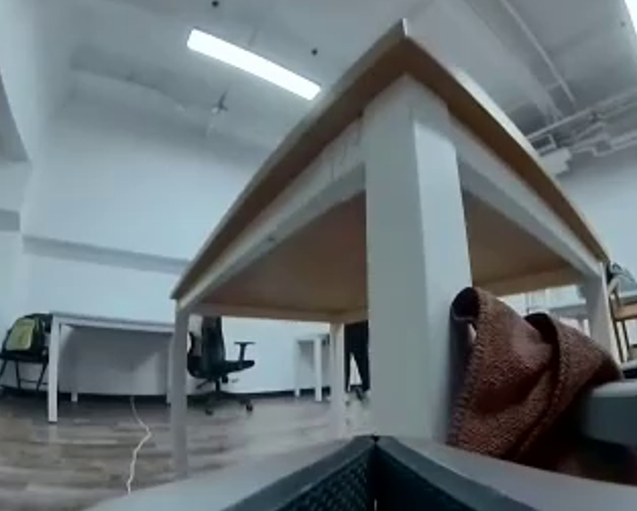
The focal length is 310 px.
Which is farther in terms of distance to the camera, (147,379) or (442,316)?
(147,379)

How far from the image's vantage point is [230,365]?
104.58 inches

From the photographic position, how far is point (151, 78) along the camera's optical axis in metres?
2.984

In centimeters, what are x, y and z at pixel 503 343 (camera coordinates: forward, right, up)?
(12.8, 9.0, -4.2)

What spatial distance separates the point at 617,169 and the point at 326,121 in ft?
15.352

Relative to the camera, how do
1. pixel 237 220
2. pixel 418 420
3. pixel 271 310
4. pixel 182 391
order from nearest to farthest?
pixel 418 420 → pixel 237 220 → pixel 182 391 → pixel 271 310

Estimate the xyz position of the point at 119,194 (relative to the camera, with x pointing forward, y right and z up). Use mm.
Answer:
(2952, -2046, 646)

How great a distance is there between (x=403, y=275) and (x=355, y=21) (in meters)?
3.299

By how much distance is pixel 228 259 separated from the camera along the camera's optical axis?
526 millimetres

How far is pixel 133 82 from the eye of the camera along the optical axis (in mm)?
2845

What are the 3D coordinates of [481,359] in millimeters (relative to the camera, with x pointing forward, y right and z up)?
(124, 75, -48)

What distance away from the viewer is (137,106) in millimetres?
3166

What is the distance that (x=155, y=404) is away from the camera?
2.557 meters

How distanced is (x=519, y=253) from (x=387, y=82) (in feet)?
1.525

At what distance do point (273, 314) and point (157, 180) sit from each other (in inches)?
104.79

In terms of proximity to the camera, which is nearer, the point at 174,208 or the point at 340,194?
the point at 340,194

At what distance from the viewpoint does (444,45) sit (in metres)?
2.684

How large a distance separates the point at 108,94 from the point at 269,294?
136.81 inches

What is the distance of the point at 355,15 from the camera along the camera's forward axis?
250.7cm

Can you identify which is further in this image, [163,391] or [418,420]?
[163,391]

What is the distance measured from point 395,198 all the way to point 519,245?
405 mm

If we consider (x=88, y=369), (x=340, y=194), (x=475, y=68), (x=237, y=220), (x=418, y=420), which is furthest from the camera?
(x=475, y=68)

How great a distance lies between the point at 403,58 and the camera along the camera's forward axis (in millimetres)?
190
